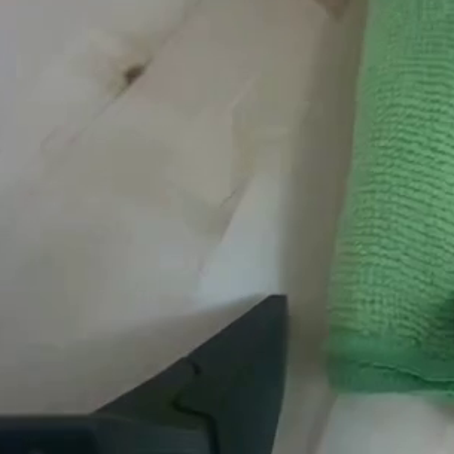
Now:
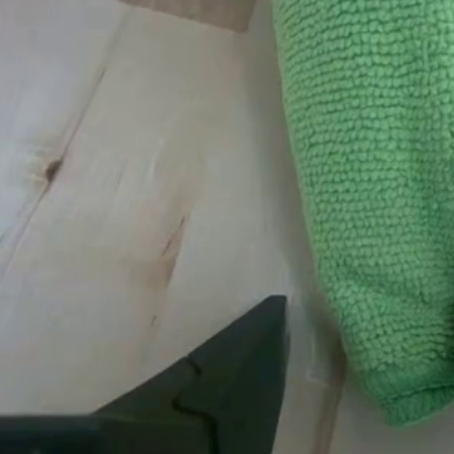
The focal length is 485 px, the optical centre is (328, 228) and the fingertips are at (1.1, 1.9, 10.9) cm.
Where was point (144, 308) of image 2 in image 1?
[193, 250]
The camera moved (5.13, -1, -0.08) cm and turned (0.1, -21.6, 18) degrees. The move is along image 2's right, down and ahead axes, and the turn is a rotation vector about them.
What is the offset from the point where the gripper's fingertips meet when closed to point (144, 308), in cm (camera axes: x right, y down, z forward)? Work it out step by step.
In image 1: (193, 250)
Lens distortion: small
With the camera's turn undone = (193, 250) rotated by (-0.1, 21.6, -18) degrees = (390, 261)
Shift in x = 390 - 144 = 246 px
Pixels from centre = 390 - 328 = 62 px
Depth = (focal length * move right - pixels from centre * move ahead) / shift = (485 * 5.13 - 62 * (-0.08)) / 246 = (2488.05 - (-4.96)) / 246 = 2493.01 / 246 = 10.1 cm
Right of the camera = (x - centre x) * depth / focal length = (144 - 328) * 10.1 / 485 = -3.8 cm
Down from the camera = (y - centre y) * depth / focal length = (308 - 228) * 10.1 / 485 = 1.7 cm
From the fingertips = (right, down, depth) - fingertips = (-3.8, 1.7, 10.1) - (1.1, 1.9, 10.9) = (-4.9, -0.2, -0.8) cm
Would closing now pinch that exact spot? maybe
